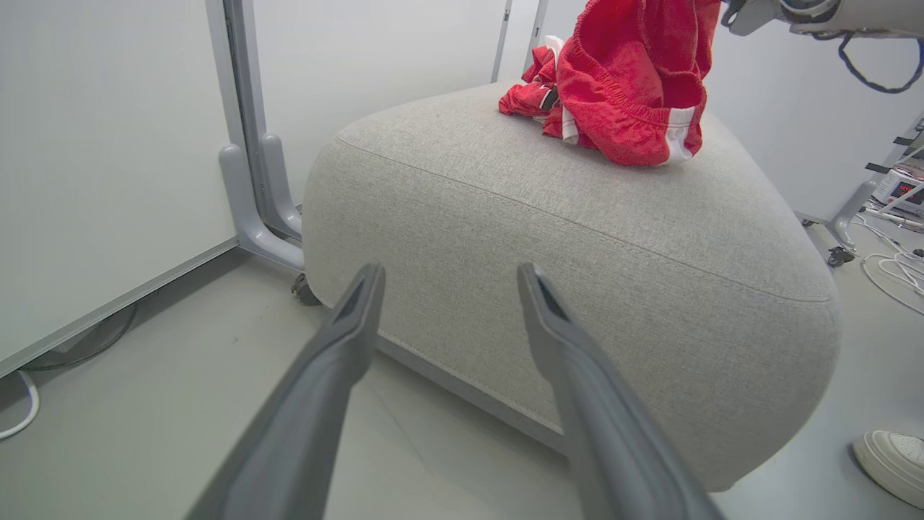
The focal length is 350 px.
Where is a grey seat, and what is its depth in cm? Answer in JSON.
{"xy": [577, 239], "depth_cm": 29.3}
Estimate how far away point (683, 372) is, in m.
0.28
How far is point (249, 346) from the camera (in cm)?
53.8
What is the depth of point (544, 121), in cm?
41.7
